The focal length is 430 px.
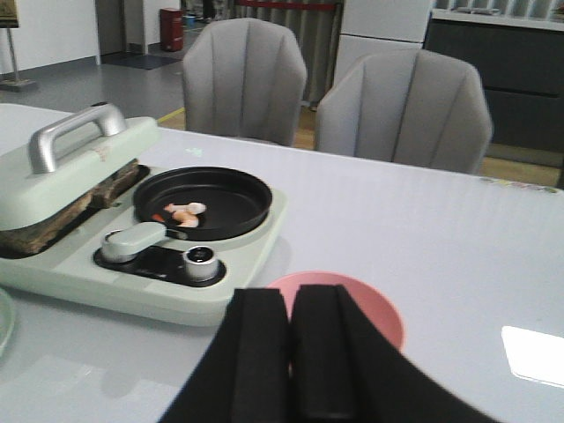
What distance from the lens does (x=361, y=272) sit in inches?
21.38

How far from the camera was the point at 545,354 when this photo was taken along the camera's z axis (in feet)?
1.457

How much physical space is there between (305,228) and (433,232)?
193 millimetres

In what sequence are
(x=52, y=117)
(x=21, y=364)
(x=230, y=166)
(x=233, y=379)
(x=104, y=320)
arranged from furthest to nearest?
1. (x=52, y=117)
2. (x=230, y=166)
3. (x=104, y=320)
4. (x=21, y=364)
5. (x=233, y=379)

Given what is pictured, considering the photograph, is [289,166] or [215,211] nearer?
[215,211]

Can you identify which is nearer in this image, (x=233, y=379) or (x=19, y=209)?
(x=233, y=379)

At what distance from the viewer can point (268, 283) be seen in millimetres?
507

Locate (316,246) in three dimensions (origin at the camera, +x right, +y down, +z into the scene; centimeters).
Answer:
(5.1, 6.1, 58.9)

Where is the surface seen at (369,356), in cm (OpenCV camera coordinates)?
(1.6, 2.8, 8.0)

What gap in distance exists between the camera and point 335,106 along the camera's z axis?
126.3 centimetres

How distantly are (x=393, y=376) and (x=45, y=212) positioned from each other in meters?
0.405

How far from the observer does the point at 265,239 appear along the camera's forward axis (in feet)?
1.584

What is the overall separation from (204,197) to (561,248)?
51.9 cm

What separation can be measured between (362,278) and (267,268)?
0.117 m

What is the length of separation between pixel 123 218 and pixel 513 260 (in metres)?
0.511

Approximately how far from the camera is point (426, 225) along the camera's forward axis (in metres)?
0.668

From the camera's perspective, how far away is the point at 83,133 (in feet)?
1.810

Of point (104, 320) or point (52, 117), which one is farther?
point (52, 117)

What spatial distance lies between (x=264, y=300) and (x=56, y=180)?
0.379 meters

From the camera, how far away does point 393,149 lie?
4.374ft

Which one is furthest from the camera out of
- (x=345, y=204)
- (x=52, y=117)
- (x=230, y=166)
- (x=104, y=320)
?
(x=52, y=117)

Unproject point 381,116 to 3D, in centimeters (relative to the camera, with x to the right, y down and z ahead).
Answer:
(30.6, -25.4, 130.9)

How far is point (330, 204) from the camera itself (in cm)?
70.6
